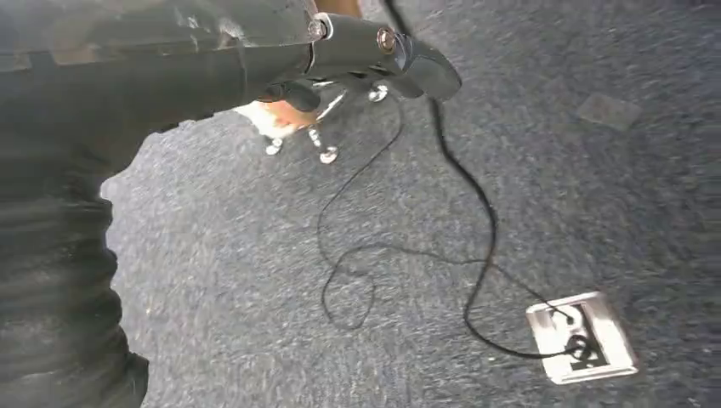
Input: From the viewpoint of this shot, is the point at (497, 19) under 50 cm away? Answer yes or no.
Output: No
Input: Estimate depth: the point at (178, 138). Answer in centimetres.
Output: Estimated at 135.7 cm.
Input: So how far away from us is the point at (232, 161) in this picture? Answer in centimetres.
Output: It's roughly 114.1 cm from the lens.
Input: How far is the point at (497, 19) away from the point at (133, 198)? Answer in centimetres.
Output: It's about 132.6 cm.
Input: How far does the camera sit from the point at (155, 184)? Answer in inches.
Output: That's 50.9 in.
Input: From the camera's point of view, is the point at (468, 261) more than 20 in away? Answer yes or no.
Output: Yes
